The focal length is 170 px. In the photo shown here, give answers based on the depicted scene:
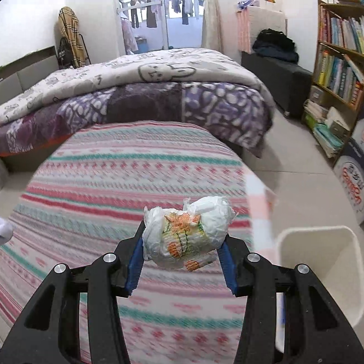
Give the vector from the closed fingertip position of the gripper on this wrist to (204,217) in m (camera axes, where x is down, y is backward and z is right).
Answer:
(-0.018, 0.035, 0.010)

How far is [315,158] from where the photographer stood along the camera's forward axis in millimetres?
762

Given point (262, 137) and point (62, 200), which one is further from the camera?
point (262, 137)

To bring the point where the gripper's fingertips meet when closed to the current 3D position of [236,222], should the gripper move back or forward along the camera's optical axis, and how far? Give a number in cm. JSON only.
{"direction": "forward", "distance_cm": 14.4}

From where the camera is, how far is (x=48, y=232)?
0.268 metres

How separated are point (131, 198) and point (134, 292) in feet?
0.565

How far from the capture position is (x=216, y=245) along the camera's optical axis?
0.306 feet

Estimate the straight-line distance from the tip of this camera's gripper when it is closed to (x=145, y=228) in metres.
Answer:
0.039

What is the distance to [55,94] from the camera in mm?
588

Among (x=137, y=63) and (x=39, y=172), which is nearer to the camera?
(x=39, y=172)

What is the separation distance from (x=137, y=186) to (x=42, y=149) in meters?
0.707

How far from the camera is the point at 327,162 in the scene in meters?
0.736

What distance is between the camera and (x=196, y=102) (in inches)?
19.51

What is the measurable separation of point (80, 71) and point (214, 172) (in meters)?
1.804

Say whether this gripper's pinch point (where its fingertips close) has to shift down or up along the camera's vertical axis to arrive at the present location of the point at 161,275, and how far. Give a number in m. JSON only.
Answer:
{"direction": "down", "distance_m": 0.097}

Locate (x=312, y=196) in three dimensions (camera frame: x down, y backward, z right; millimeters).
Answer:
(63, -598, 573)

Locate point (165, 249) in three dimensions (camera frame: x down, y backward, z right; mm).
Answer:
(38, -93, -10)

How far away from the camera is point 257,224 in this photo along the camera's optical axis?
0.877ft

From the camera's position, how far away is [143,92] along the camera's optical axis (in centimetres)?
50.4

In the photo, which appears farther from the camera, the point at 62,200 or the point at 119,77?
the point at 119,77

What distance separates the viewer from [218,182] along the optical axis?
0.335 meters

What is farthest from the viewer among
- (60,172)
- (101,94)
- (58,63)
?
(58,63)

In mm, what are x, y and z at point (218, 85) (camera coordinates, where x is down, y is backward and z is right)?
(-316, -493, 118)

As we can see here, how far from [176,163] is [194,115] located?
225mm

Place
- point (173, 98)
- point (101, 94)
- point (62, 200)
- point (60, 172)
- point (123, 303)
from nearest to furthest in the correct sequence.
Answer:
1. point (123, 303)
2. point (62, 200)
3. point (60, 172)
4. point (173, 98)
5. point (101, 94)

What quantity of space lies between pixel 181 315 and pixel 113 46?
2.904m

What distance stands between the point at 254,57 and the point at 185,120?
1.595m
